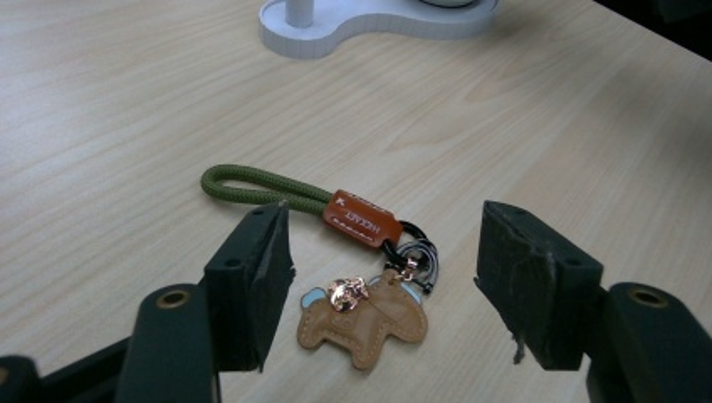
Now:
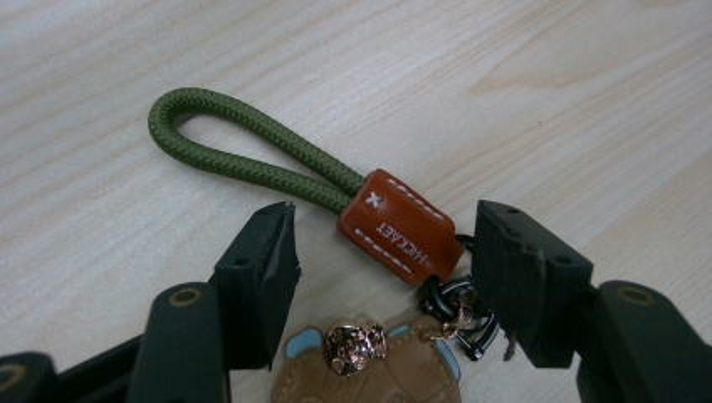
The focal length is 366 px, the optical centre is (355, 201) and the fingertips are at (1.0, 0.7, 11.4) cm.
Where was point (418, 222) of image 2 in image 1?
[370, 211]
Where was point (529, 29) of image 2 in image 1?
[411, 118]
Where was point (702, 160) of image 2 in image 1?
[533, 168]
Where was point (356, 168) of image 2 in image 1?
[327, 190]
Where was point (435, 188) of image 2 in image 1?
[378, 202]
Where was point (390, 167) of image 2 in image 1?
[347, 194]
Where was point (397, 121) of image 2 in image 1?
[346, 170]
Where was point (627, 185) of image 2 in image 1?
[494, 186]
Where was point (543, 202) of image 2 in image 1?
[445, 201]
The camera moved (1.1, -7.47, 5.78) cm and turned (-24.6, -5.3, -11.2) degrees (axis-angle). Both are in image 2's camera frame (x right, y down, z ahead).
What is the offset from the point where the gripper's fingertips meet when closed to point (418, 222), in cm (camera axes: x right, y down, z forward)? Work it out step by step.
Match in image 1: (370, 211)
Lens distortion: small
With the camera's turn undone = (370, 211) rotated by (24.6, 5.3, 11.2) degrees = (421, 52)
Parallax in y = 52 - 222 = -170 px
Pixels from centre = 52 - 201 = -149 px
Depth = (focal length * move down - pixels from centre * move ahead) / parallax = (366 * (-7.47) - (-149) * 5.78) / (-170) = (-2734.02 - (-861.22)) / (-170) = -1872.8 / (-170) = 11.0 cm
Right of the camera = (x - centre x) * depth / focal length = (418 - 355) * 11.0 / 366 = 1.9 cm
Down from the camera = (y - centre y) * depth / focal length = (222 - 201) * 11.0 / 366 = 0.6 cm
Offset = (right, down, depth) - fingertips = (1.9, 0.6, 11.0) - (1.0, 0.7, 11.4) = (0.9, -0.1, -0.4) cm
Between the fingers? yes
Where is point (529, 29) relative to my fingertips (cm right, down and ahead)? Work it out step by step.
Match in image 1: (411, 118)
Lens distortion: small
With the camera's turn undone = (411, 118) rotated by (24.6, 5.3, 11.2) degrees = (500, -61)
Parallax in y = -61 - 29 = -90 px
Pixels from centre = -61 - 201 = -262 px
Depth = (focal length * move down - pixels from centre * move ahead) / parallax = (366 * (-7.47) - (-262) * 5.78) / (-90) = (-2734.02 - (-1514.36)) / (-90) = -1219.66 / (-90) = 13.6 cm
Right of the camera = (x - centre x) * depth / focal length = (529 - 355) * 13.6 / 366 = 6.5 cm
Down from the camera = (y - centre y) * depth / focal length = (29 - 201) * 13.6 / 366 = -6.4 cm
Offset = (right, down, depth) - fingertips = (6.5, -6.4, 13.6) - (1.0, 0.7, 11.4) = (5.5, -7.1, 2.2) cm
Between the fingers? no
